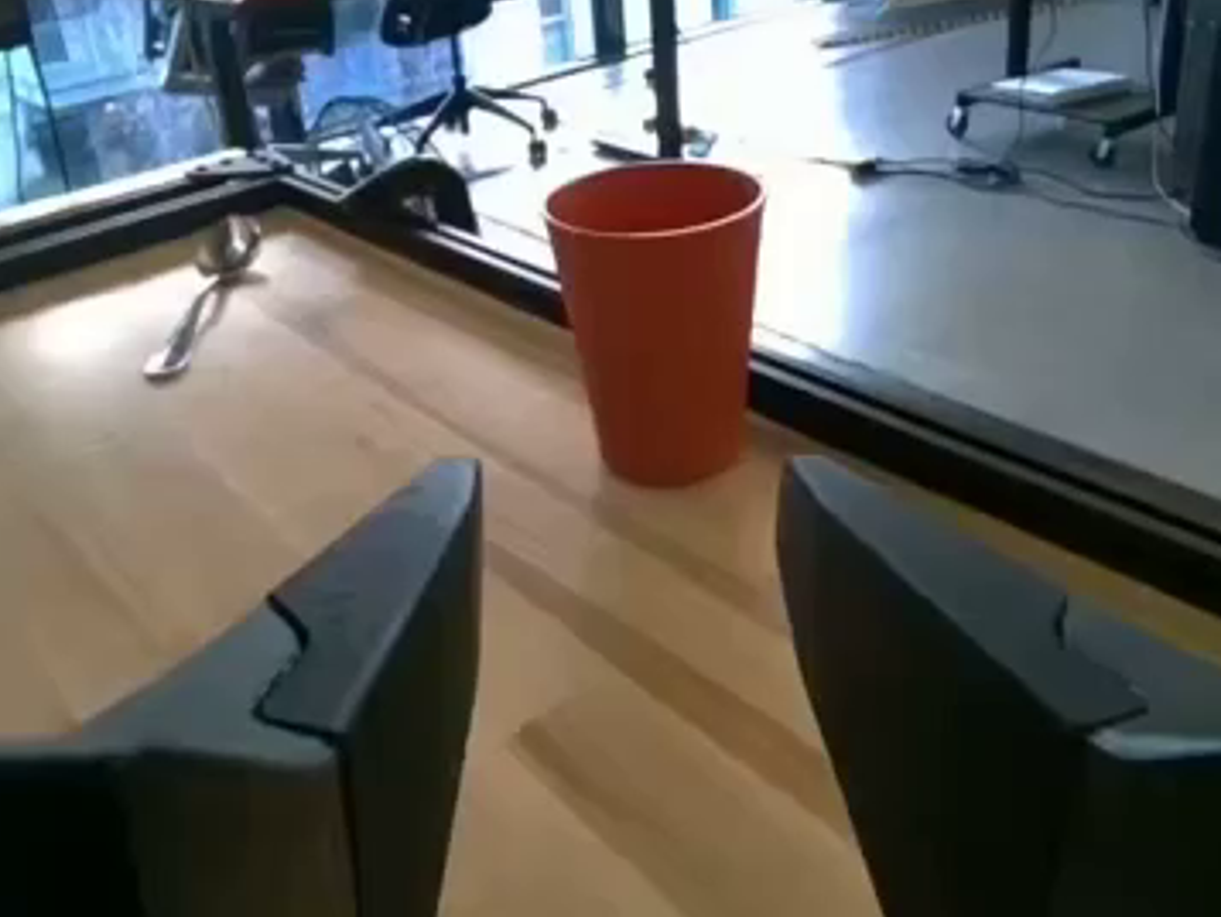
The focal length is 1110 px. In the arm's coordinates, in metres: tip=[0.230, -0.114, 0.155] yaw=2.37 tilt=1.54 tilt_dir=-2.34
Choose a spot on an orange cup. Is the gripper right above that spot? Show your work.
Orange cup: pixel (682, 429)
Going straight down, the gripper lands: below the picture
Offset right in the picture ~ 0.023 m
Offset up in the picture ~ 0.261 m
Picture right, in the arm's axes = (cos(yaw), sin(yaw)) = (cos(2.37), sin(2.37)) = (-0.717, 0.697)
Picture up, in the arm's axes = (-sin(yaw), cos(yaw)) = (-0.697, -0.717)
Move = offset right * picture right + offset up * picture up = 0.023 * (-0.717, 0.697) + 0.261 * (-0.697, -0.717) = (-0.198, -0.171) m
New position = tip + move = (0.230, -0.114) + (-0.198, -0.171) = (0.032, -0.285) m
Distance to move = sqrt((-0.198)**2 + (-0.171)**2) = 0.262 m
Lined up (within 0.02 m)? 0.262 >= 0.02, so no
